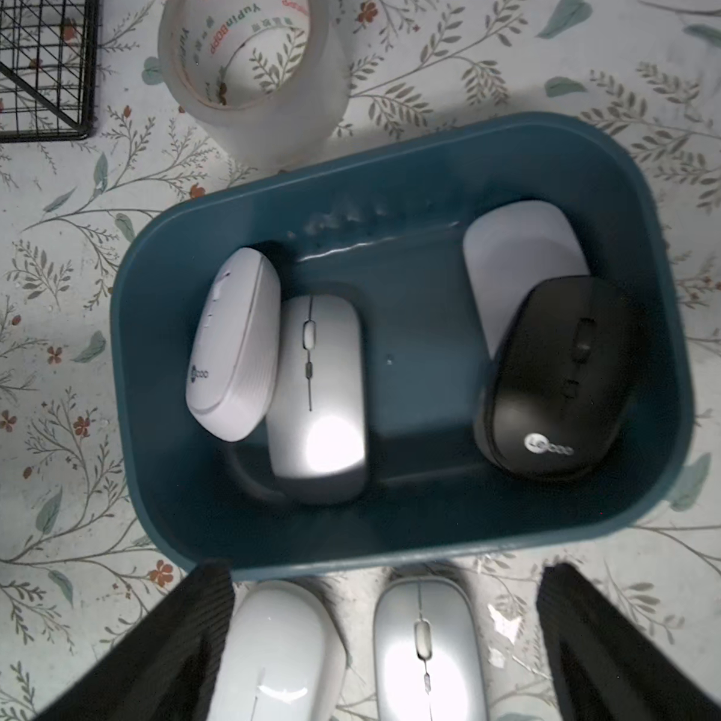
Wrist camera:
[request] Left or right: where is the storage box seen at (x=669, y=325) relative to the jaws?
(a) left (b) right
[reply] (b) right
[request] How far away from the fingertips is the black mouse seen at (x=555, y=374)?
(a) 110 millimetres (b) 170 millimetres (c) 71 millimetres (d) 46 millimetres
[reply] (a) 110 millimetres
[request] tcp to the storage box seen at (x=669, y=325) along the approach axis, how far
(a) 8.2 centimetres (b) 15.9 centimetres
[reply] (a) 8.2 centimetres
